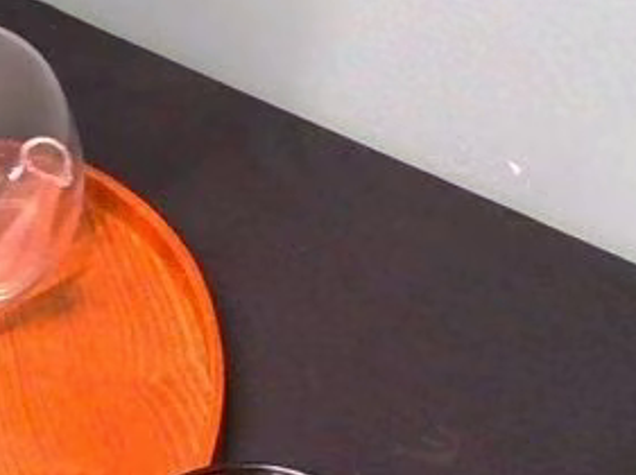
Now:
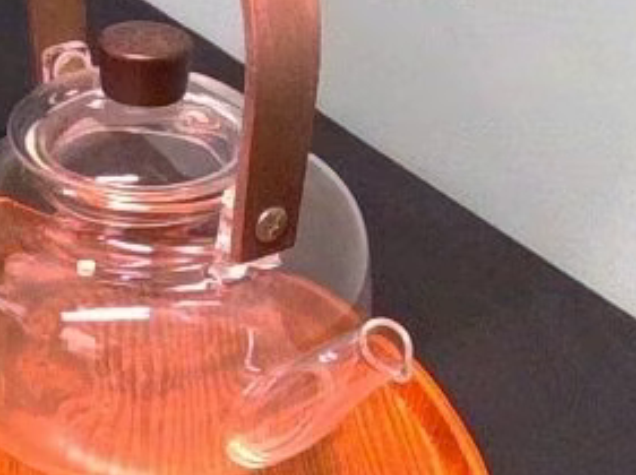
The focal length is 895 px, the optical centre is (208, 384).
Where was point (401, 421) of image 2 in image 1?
[135, 251]
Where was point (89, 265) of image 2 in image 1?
out of view
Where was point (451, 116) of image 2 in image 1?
out of view
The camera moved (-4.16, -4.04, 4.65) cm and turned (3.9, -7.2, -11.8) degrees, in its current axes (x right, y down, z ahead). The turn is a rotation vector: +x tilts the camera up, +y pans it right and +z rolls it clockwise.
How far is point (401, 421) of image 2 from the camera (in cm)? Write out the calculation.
In image 1: (135, 251)
Lens distortion: small
Without the rotation = (135, 251) rotated by (-3.9, 7.2, 11.8) degrees = (269, 312)
Parallax in x = 269 - 401 = -132 px
Pixels from centre = 269 - 208 = 61 px
Depth = (focal length · move right - pixels from centre · move ahead) / parallax = (895 · (-4.16) - 61 · 4.65) / (-132) = (-3723.2 - 283.65) / (-132) = -4006.85 / (-132) = 30.4 cm
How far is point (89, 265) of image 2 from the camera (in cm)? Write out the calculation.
In image 1: out of view, so can't triangulate
Estimated depth ≈ 24.0 cm
